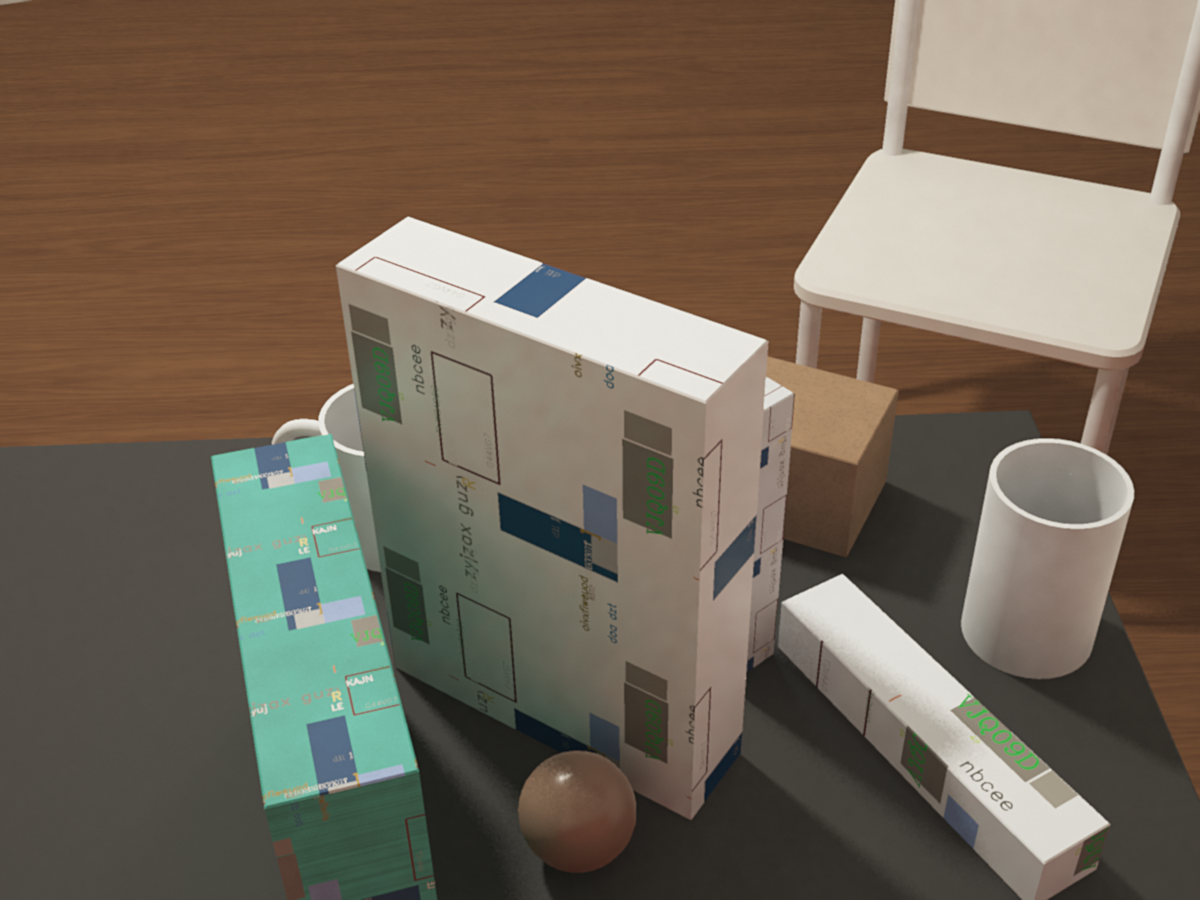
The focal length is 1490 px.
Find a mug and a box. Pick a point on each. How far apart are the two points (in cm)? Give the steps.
Mug: pixel (1043, 562), depth ≈ 76.4 cm
Box: pixel (943, 741), depth ≈ 73.6 cm
Gap in the image plane ≈ 10.4 cm
Depth gap = 76.4 − 73.6 = 2.8 cm
Total distance = √(gap in the image plane² + depth gap²) = √(10.4² + 2.8²) = 10.8 cm
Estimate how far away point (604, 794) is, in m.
0.69
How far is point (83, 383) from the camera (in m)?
2.55
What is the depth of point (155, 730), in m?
0.80
